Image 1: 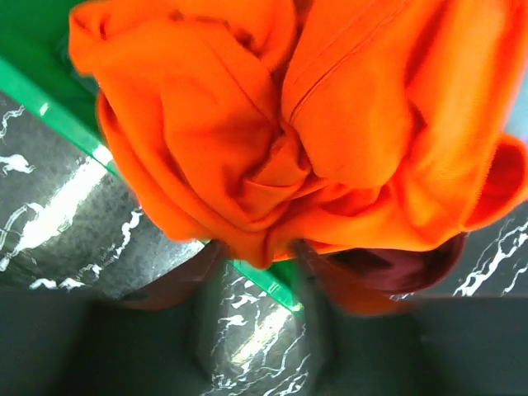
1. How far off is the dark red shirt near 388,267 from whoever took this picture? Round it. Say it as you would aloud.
nineteen centimetres
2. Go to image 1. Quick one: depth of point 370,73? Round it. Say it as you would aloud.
eleven centimetres
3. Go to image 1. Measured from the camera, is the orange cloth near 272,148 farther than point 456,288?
no
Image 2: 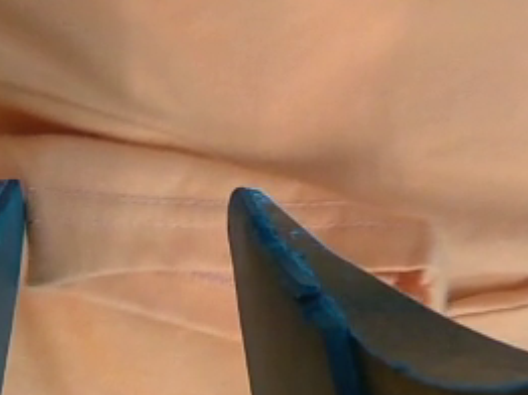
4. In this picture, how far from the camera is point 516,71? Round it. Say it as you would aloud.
twenty-six centimetres
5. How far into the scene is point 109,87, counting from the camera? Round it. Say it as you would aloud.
eighteen centimetres
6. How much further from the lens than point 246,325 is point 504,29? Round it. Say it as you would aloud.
eleven centimetres
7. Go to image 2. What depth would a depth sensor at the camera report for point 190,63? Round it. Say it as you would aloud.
nineteen centimetres
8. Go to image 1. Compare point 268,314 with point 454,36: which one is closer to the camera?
point 454,36
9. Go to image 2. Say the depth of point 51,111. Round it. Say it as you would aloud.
seventeen centimetres
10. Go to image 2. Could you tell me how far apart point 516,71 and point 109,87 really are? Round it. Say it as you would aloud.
fifteen centimetres
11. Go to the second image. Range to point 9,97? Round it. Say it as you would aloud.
sixteen centimetres
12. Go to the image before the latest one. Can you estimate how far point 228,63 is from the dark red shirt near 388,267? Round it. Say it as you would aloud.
fourteen centimetres
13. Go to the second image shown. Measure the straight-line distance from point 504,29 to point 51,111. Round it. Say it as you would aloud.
fifteen centimetres
